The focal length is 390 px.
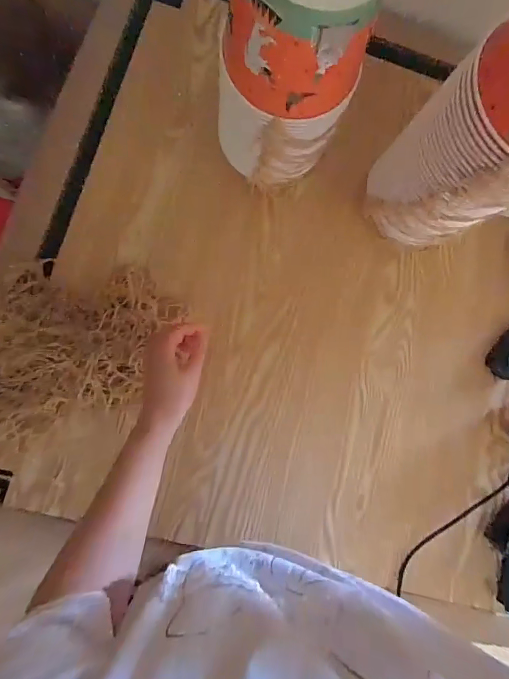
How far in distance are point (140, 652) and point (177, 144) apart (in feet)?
1.881

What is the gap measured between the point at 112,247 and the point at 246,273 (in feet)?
0.627

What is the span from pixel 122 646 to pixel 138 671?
0.95 inches

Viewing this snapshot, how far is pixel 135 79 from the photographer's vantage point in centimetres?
56.3

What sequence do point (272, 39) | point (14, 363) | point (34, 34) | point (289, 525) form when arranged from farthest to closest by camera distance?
point (34, 34) > point (289, 525) > point (14, 363) > point (272, 39)

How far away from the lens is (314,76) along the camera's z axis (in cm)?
34.4

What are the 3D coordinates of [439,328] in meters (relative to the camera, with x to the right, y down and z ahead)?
(0.292, -0.022, 0.608)

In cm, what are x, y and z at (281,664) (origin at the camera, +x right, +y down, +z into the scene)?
(1.7, 19.2, 26.7)

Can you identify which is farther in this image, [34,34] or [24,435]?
[34,34]

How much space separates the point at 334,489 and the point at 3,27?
102.7 centimetres

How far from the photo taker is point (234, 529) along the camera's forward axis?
1.919 ft

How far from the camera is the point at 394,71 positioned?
59.3 cm

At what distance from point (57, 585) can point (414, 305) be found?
550mm

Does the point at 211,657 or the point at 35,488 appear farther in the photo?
the point at 35,488

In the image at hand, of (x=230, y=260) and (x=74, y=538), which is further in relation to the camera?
(x=230, y=260)

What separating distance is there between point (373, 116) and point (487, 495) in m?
0.645

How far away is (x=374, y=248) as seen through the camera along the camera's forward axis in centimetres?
59.0

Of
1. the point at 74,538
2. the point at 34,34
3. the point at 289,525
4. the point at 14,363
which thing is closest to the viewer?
the point at 74,538

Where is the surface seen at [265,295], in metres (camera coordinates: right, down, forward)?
(0.017, -0.071, 0.579)

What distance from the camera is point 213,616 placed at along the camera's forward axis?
304mm

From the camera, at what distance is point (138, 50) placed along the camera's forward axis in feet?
1.847

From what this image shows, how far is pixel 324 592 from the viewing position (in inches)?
13.68

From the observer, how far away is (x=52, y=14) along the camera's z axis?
747 millimetres
